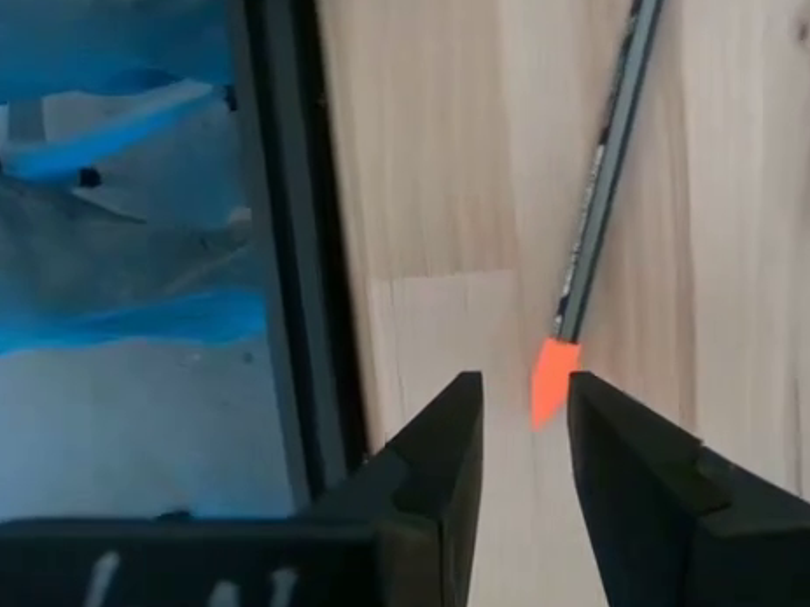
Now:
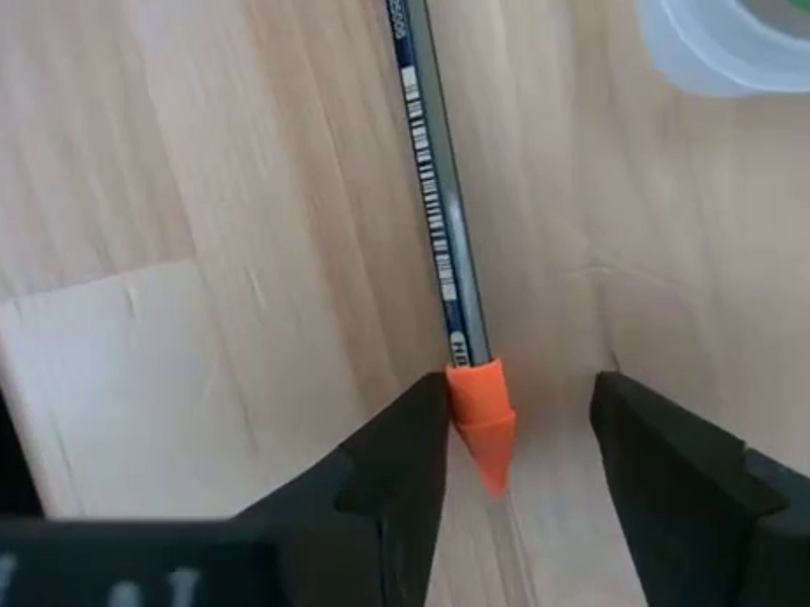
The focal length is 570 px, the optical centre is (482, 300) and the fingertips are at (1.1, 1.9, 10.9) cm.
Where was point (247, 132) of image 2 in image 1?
[573, 196]
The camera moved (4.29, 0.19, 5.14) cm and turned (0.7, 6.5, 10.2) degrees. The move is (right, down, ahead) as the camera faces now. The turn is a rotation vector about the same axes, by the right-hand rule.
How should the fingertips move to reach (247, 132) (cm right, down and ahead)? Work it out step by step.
Match in image 1: (573, 196)
Lens distortion: small
Without the rotation = (573, 196) rotated by (-0.7, -6.5, -10.2) degrees = (489, 196)
Parallax in x = 489 - 247 = 242 px
Pixels from centre = 489 - 482 = 7 px
Depth = (focal length × move right - pixels from centre × move ahead) / parallax = (570 × 4.29 - 7 × 5.14) / 242 = (2445.3 - 35.98) / 242 = 2409.32 / 242 = 10.0 cm
Right of the camera = (x - centre x) × depth / focal length = (247 - 482) × 10.0 / 570 = -4.1 cm
Down from the camera = (y - centre y) × depth / focal length = (132 - 300) × 10.0 / 570 = -2.9 cm
Offset = (right, down, depth) - fingertips = (-4.1, -2.9, 10.0) - (1.1, 1.9, 10.9) = (-5.2, -4.8, -0.9) cm
Between the fingers? no
